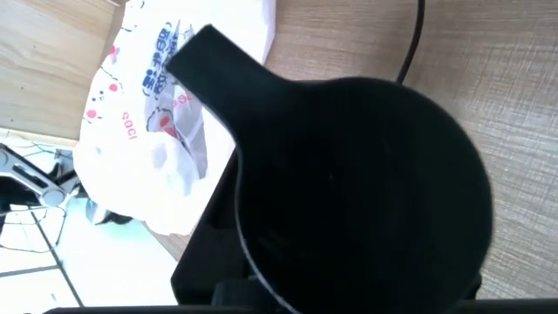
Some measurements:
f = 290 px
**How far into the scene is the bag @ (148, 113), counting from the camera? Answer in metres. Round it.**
Roughly 0.43 m

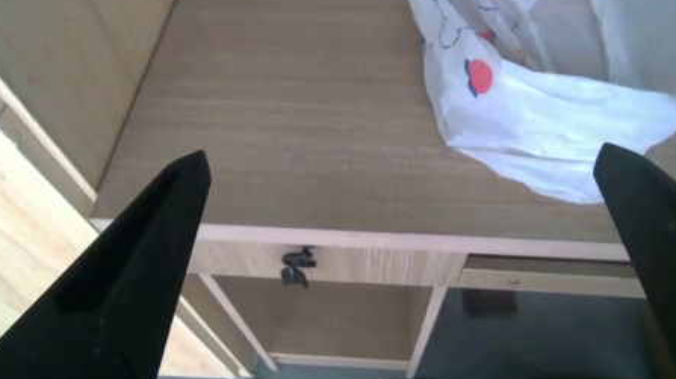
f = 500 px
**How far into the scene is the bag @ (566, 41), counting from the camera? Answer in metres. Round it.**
Roughly 0.49 m

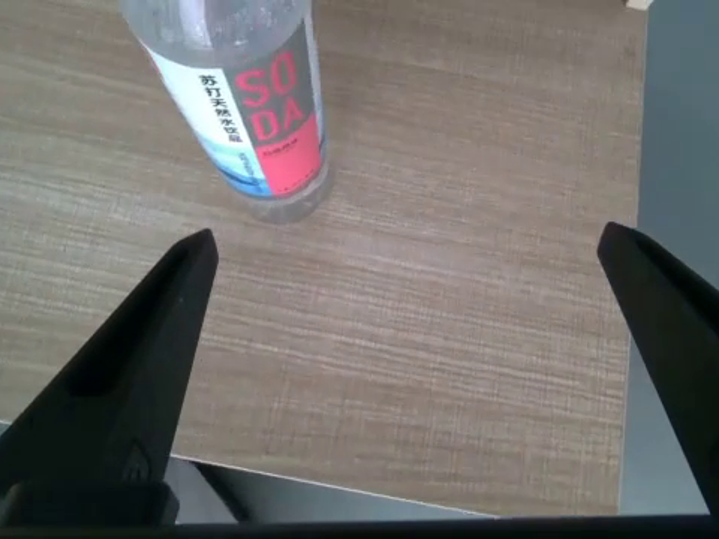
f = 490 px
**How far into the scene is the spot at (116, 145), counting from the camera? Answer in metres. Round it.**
Roughly 0.30 m

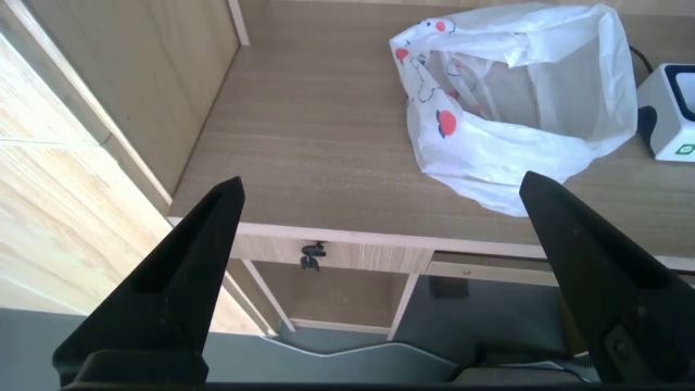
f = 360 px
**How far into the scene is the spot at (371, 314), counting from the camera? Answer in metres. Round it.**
Roughly 0.92 m

